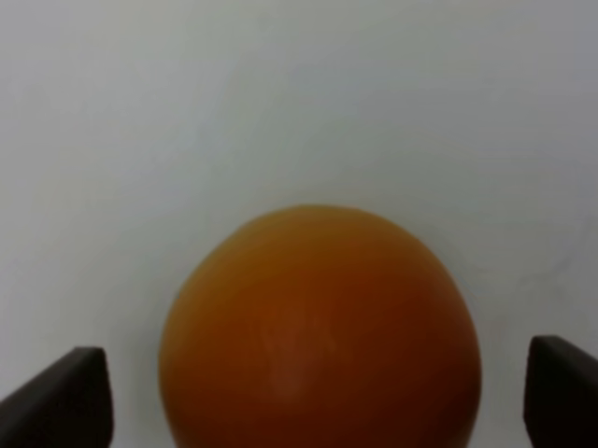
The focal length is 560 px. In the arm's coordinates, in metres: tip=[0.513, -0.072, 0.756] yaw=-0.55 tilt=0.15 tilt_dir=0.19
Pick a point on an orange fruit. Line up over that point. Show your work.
Orange fruit: at (313, 317)
Where the gripper would land: (320, 372)
Gap right in the picture ≈ -0.004 m
Gap up in the picture ≈ 0.021 m
Picture right, in the arm's axes = (cos(yaw), sin(yaw)) = (cos(-0.55), sin(-0.55)) = (0.853, -0.523)
Picture up, in the arm's axes = (-sin(yaw), cos(yaw)) = (0.523, 0.853)
Move = gap right × picture right + gap up × picture up = -0.004 × (0.853, -0.523) + 0.021 × (0.523, 0.853) = (0.008, 0.020) m
Target = tip + move = (0.513, -0.072) + (0.008, 0.020) = (0.521, -0.052) m
Length of the move = √(0.008² + 0.020²) = 0.022 m
Already lined up (within 0.02 m)? 0.022 ≥ 0.02, so no
